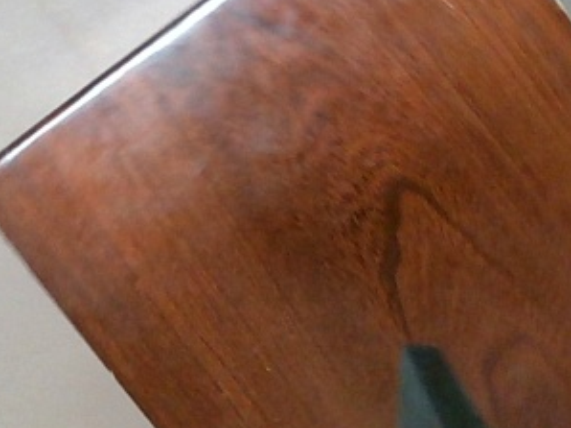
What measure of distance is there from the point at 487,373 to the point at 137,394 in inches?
6.34

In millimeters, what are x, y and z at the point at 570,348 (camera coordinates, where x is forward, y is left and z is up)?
(361, -127, -59)

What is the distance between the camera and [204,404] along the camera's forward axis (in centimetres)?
35.5

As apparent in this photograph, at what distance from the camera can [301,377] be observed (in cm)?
35.5

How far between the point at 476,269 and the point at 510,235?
0.02 metres

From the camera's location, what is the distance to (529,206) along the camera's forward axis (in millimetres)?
341

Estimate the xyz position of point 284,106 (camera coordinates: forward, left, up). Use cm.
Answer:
(32.1, 0.1, 4.7)

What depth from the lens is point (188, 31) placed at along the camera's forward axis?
12.22 inches

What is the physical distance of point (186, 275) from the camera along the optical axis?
338 mm

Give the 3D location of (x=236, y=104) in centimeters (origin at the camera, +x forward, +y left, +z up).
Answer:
(31.9, 2.1, 4.7)

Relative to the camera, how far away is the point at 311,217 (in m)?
0.34

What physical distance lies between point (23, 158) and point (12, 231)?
1.35 inches

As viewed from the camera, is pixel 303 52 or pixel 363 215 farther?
pixel 363 215

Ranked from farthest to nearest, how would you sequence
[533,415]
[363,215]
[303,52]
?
[533,415], [363,215], [303,52]

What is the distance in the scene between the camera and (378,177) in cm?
33.2

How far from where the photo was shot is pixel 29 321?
0.56m

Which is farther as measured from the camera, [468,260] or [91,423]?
[91,423]

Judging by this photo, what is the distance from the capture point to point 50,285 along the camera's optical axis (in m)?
0.34

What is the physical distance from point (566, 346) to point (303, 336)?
0.389 ft

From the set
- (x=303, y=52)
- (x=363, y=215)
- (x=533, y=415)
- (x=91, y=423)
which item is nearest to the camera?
(x=303, y=52)

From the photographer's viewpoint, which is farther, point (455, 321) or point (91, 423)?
point (91, 423)

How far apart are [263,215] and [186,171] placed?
39 millimetres

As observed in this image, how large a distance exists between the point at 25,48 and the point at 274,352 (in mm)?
299
